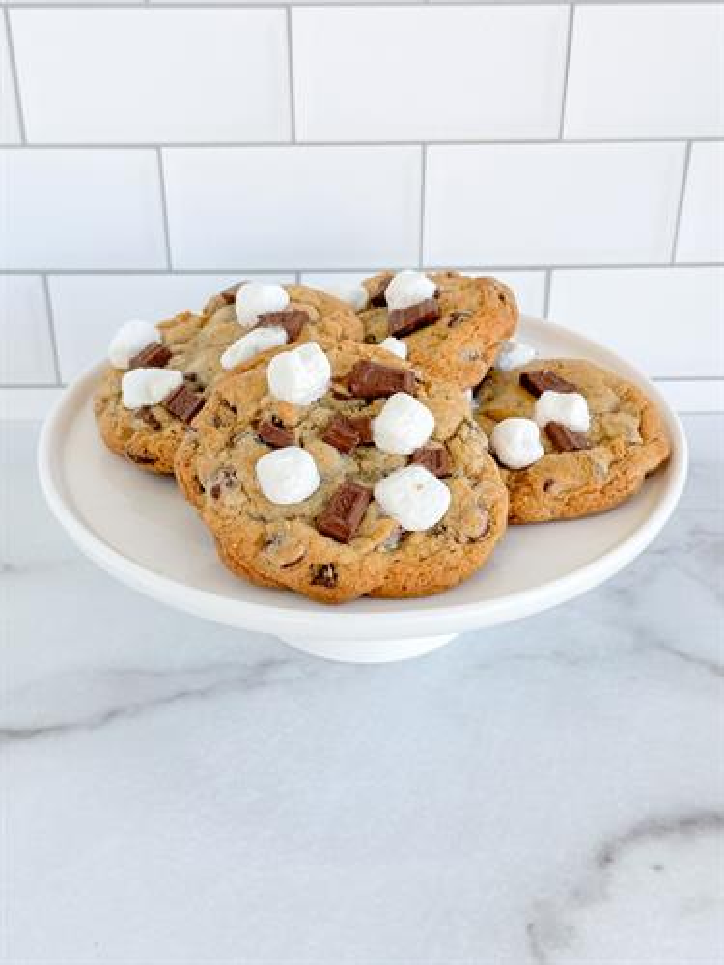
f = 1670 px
[request] I need the width of the cookie near (342, 473). I need it in centimetres. Answer in a sentence.
[reply] That'd be about 9.5 cm.
[request] Work out how long the white subway tile near (153, 74) is. I need it in centimetres. Answer in a sentence.
[reply] I'd guess 12.5 cm.
[request] Could you tell me how long the chocolate chip near (379, 381) is in the real world? I need it in centimetres. Answer in a sentence.
[reply] I'd put the chocolate chip near (379, 381) at 2.5 cm.
[request] Need to know how long the stack of cookies near (369, 429) is before moving on. I need it in centimetres. Answer in a sentence.
[reply] It's about 22.3 cm long.
[request] Which of these is closer to the viewer: the white subway tile near (153, 74) or the chocolate chip near (379, 381)? Tell me briefly.
[reply] Looks like the chocolate chip.
[request] what is distance of the stack of cookies near (369, 429) to the camera
I need it in centimetres. Tell me briefly.
[reply] Roughly 63.1 cm from the viewpoint.
